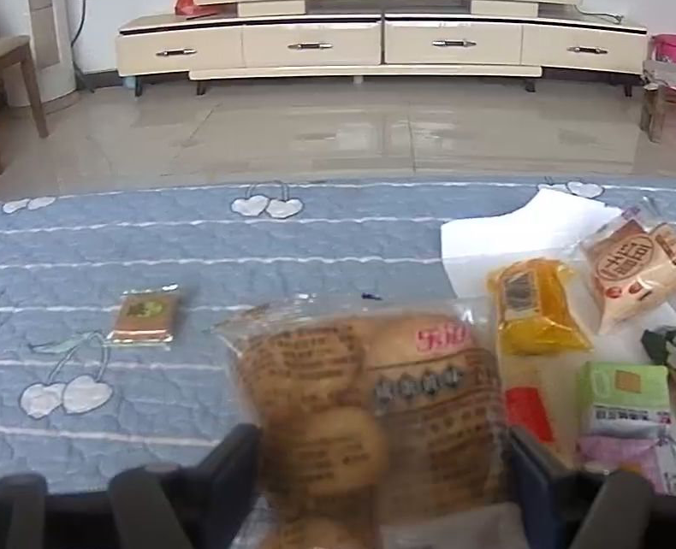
**Question:** What is the distance between the camera and point (477,12) in m?
**Answer:** roughly 2.37 m

**Question:** From the viewpoint of this shot, is point (103,512) under 0.21 m away?
**Answer:** yes

**Question:** How far away from the viewer does point (545,40) sit in m?
**Answer:** roughly 2.36 m

**Question:** How far back from the lens is point (236,172) in m?
**Answer:** roughly 1.91 m

